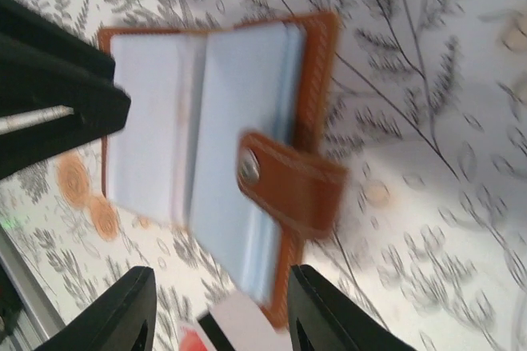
[request] For alignment with the metal snap at pixel column 249, row 166, what lateral step should the arm take? I need it in inches. Answer in JSON. Positive means right.
[reply] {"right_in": 0.3}
[request] find the forward offset of the metal snap at pixel column 249, row 166 from the fingertips along the approach axis
I need it in inches. Answer in JSON.
[reply] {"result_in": 1.0}
[request] In the camera on the hand, the metal snap at pixel column 249, row 166 is how much up or down from the gripper center line? I need it in inches. Answer in JSON. Positive means down.
[reply] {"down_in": -1.0}
